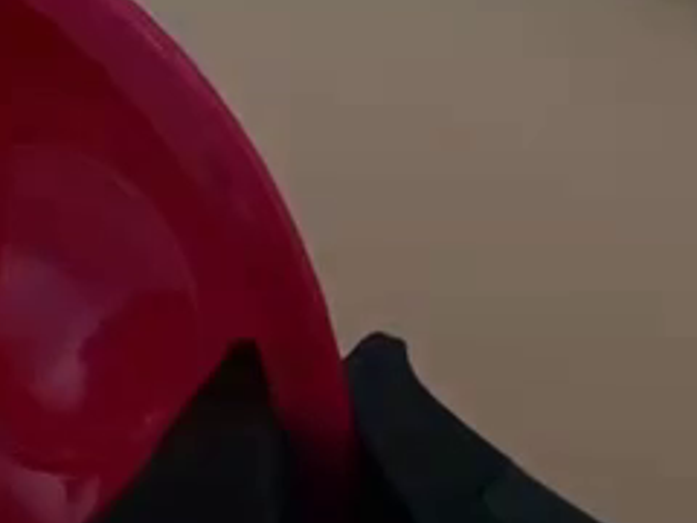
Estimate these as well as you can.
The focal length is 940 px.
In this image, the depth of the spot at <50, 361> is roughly 12.9cm.
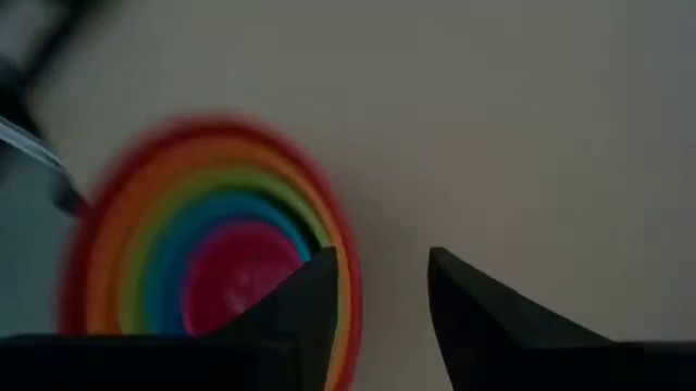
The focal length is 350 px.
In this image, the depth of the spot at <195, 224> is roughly 28.8cm.
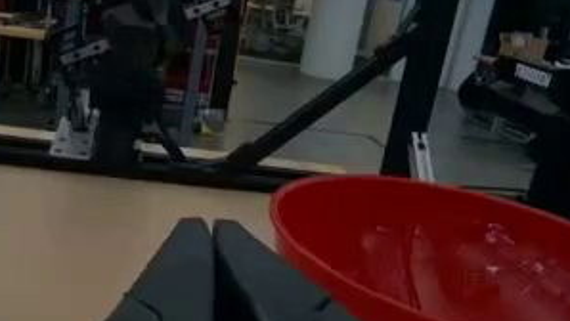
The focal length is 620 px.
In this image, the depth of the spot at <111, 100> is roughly 73.5cm.
